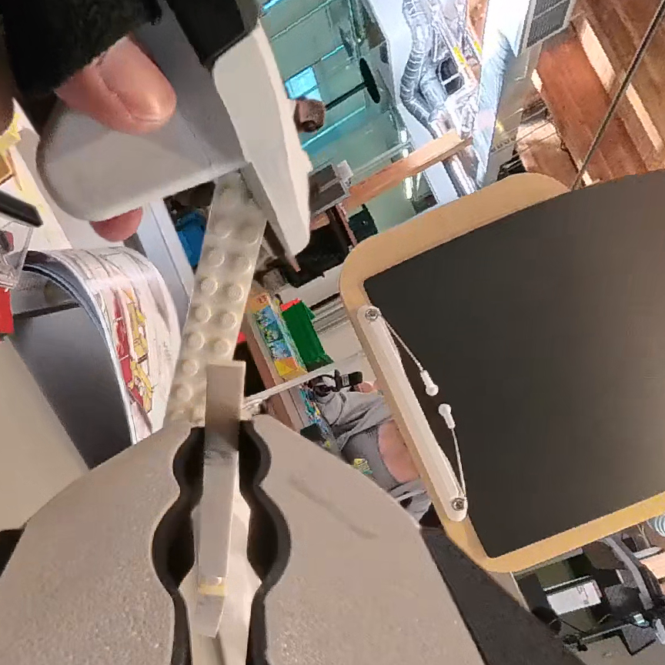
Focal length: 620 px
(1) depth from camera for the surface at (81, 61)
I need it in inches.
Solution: 5.0
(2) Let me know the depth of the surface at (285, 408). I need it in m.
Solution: 1.790
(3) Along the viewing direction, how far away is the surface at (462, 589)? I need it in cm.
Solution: 8.3
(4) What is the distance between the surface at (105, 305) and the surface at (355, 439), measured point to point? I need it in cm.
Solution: 218.0
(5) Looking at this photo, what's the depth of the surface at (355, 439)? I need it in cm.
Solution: 242.4
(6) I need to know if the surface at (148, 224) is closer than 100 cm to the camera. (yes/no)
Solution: Yes.
